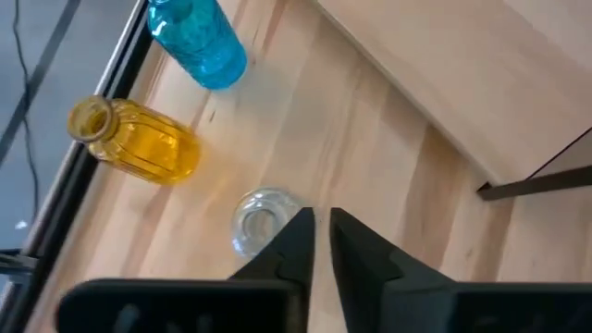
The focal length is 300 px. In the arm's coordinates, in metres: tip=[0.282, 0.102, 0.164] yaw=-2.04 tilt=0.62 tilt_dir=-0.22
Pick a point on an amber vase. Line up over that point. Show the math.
Amber vase: pixel (139, 143)
Spot straight below the gripper: (343, 234)
Offset right in the picture ≈ -0.157 m
Offset up in the picture ≈ 0.072 m
Picture right, in the arm's axes = (cos(yaw), sin(yaw)) = (cos(-2.04), sin(-2.04)) = (-0.452, -0.892)
Picture up, in the arm's axes = (-sin(yaw), cos(yaw)) = (0.892, -0.452)
Move = offset right * picture right + offset up * picture up = -0.157 * (-0.452, -0.892) + 0.072 * (0.892, -0.452) = (0.135, 0.108) m
Goal = tip + move = (0.282, 0.102) + (0.135, 0.108) = (0.417, 0.210) m
Length of the move = sqrt(0.135^2 + 0.108^2) = 0.173 m
Lined up to begin with (within 0.02 m)? 0.173 >= 0.02, so no
